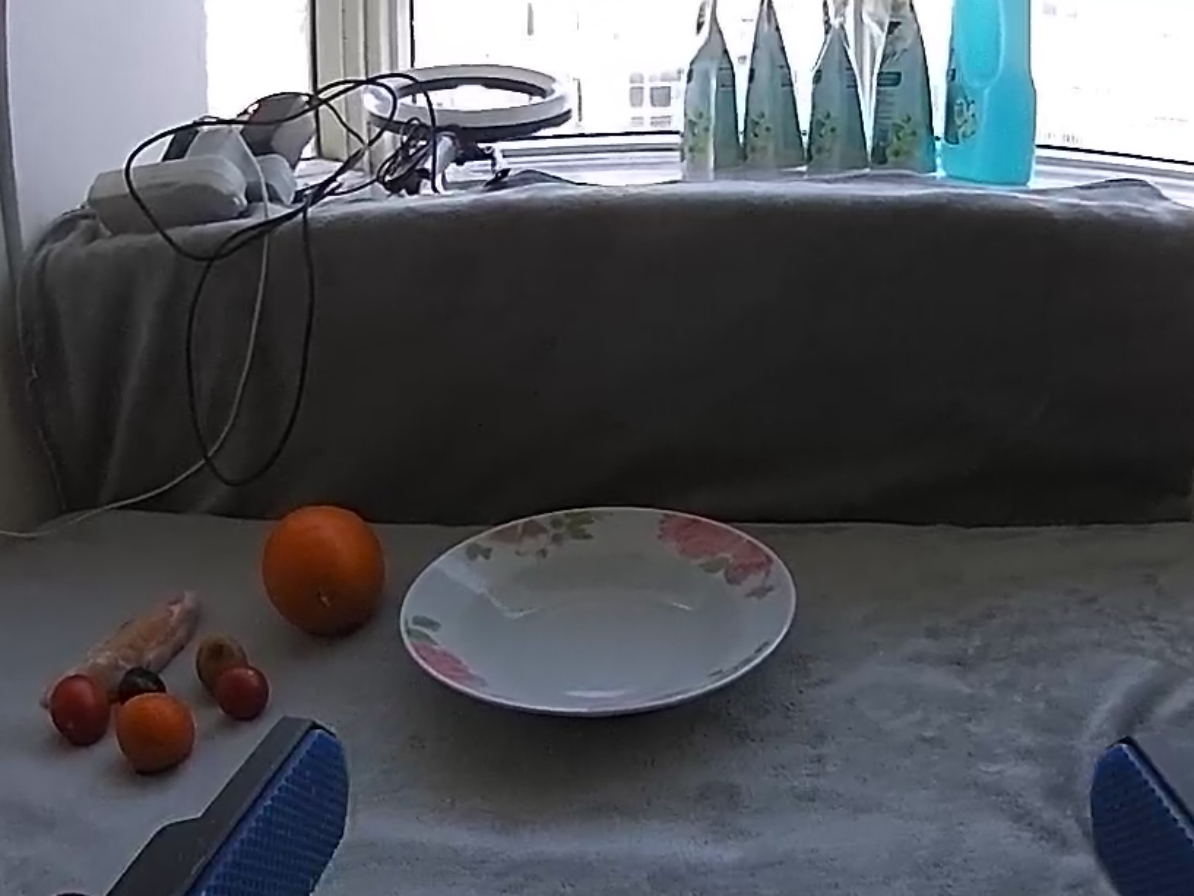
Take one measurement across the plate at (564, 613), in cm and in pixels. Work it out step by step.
Actual span ≈ 17.7 cm
Edge pixels: (401, 611), (792, 611)
Span in the image = 792 - 401 = 391 px
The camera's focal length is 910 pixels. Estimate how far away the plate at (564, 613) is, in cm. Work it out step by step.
Distance from the camera = focal length * actual span / span in the image = 910 * 17.7 / 391 = 41.2 cm
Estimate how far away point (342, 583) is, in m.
0.403
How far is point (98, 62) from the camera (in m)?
0.552
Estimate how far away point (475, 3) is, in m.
1.146
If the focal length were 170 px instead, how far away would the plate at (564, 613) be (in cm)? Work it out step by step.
Distance from the camera = focal length * actual span / span in the image = 170 * 17.7 / 391 = 7.7 cm
